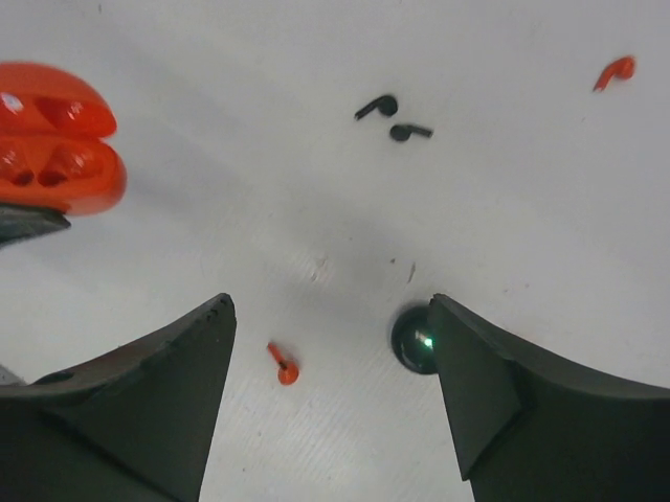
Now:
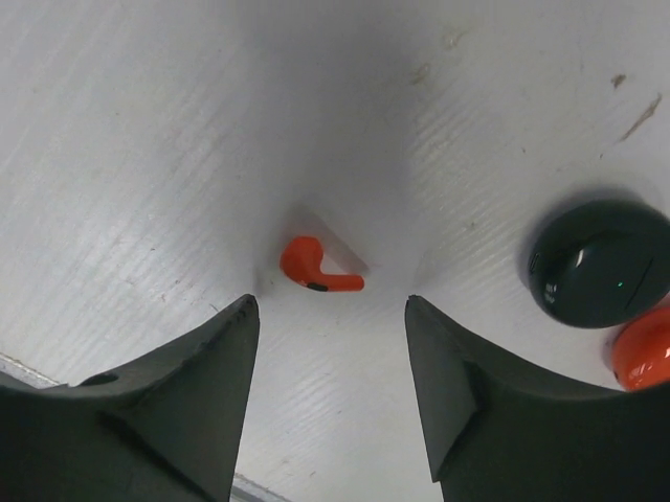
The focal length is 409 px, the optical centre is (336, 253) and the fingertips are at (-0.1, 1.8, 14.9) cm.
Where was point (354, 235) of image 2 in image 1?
[296, 348]
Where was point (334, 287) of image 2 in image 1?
[288, 372]
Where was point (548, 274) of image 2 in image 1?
[398, 339]
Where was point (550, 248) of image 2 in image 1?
[397, 327]
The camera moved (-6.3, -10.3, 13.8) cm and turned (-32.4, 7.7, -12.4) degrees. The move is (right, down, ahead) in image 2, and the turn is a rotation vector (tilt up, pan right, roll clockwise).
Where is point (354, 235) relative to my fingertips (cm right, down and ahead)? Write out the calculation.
In image 1: (296, 348)
Lens distortion: small
With the camera's turn undone = (296, 348) rotated by (32.4, -7.7, 12.4) degrees = (241, 92)
Disparity in y = 92 − 235 = -143 px
Pixels from centre = 92 − 253 = -161 px
Depth = (focal length × move down − pixels from centre × move ahead) / disparity = (409 × (-10.3) − (-161) × 13.8) / (-143) = (-4212.7 − (-2221.8)) / (-143) = -1990.9 / (-143) = 13.9 cm
Right of the camera = (x − centre x) × depth / focal length = (354 − 336) × 13.9 / 409 = 0.6 cm
Down from the camera = (y − centre y) × depth / focal length = (235 − 253) × 13.9 / 409 = -0.6 cm
From the fingertips = (right, down, depth) − fingertips = (0.6, -0.6, 13.9) − (-0.1, 1.8, 14.9) = (0.7, -2.4, -1.0) cm
If I closed now, would that point be between the fingertips? no
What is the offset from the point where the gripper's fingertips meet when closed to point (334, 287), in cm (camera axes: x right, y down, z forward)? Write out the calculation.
In image 1: (288, 372)
Lens distortion: small
With the camera's turn undone = (288, 372) rotated by (32.4, -7.7, 12.4) degrees = (230, 116)
Disparity in y = 116 − 287 = -171 px
Pixels from centre = 116 − 253 = -137 px
Depth = (focal length × move down − pixels from centre × move ahead) / disparity = (409 × (-10.3) − (-137) × 13.8) / (-171) = (-4212.7 − (-1890.6)) / (-171) = -2322.1 / (-171) = 13.6 cm
Right of the camera = (x − centre x) × depth / focal length = (334 − 336) × 13.6 / 409 = -0.1 cm
Down from the camera = (y − centre y) × depth / focal length = (287 − 253) × 13.6 / 409 = 1.1 cm
From the fingertips = (right, down, depth) − fingertips = (-0.1, 1.1, 13.6) − (-0.1, 1.8, 14.9) = (0.0, -0.7, -1.3) cm
If I closed now, would that point be between the fingertips? maybe
